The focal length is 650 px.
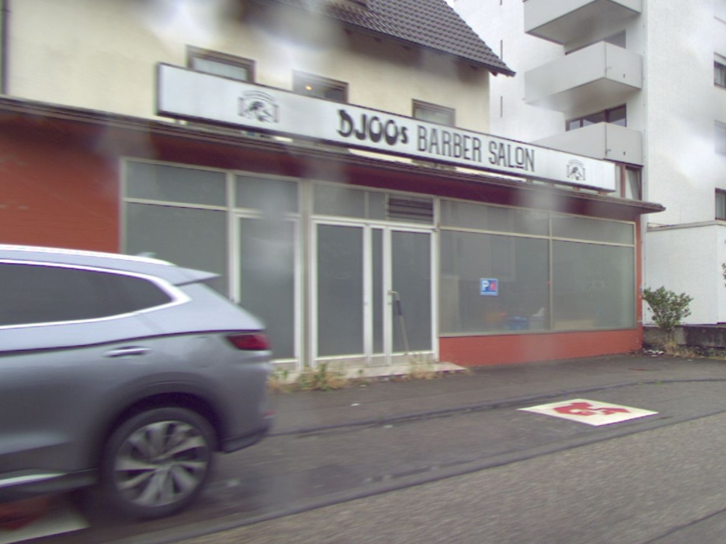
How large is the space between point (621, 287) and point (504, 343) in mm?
4052

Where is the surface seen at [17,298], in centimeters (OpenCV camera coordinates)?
(-196, 15, 394)

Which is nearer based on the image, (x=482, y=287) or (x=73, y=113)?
(x=73, y=113)

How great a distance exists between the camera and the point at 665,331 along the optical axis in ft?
46.0

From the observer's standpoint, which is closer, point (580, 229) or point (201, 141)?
point (201, 141)

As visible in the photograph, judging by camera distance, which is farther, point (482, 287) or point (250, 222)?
point (482, 287)

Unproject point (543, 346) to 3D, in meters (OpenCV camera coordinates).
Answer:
(3.63, 1.45, 12.61)

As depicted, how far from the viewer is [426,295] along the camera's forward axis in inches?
437

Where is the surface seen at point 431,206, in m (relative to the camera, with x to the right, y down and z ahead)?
(1.22, -1.11, 11.23)

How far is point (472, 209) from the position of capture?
1179 centimetres

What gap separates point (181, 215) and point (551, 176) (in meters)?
6.81

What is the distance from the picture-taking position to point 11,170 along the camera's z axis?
8.01 metres

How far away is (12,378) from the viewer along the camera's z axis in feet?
12.5

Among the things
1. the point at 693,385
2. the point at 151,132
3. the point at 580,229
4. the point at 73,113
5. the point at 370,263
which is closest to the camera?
the point at 73,113

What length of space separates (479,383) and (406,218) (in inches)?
124

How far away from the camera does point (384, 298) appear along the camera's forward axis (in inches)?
420

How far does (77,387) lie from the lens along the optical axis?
13.0ft

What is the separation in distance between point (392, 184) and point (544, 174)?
3128mm

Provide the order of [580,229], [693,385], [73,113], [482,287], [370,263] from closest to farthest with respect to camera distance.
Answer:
[73,113] → [693,385] → [370,263] → [482,287] → [580,229]

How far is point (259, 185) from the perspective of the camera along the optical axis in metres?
9.62

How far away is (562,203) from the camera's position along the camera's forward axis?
13095mm

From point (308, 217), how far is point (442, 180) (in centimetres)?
264

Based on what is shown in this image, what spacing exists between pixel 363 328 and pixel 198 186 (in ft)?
10.6
